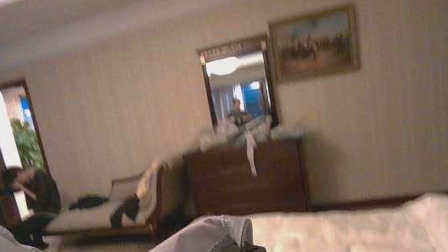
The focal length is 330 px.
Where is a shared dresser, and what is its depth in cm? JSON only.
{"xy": [224, 185], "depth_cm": 331.6}
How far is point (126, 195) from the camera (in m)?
4.068
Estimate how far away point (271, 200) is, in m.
3.222
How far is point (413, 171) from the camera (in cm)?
330.8
